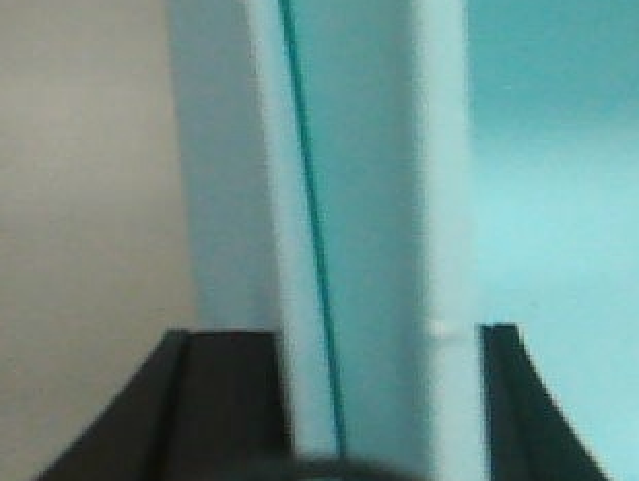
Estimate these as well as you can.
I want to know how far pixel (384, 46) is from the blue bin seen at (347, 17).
Approx. 1.1 cm

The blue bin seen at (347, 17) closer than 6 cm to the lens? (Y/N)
N

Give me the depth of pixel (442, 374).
Approx. 7.7 cm

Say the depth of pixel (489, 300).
Approx. 22.8 cm

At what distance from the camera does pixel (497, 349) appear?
Approx. 9.9 cm

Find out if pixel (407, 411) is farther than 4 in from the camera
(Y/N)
N

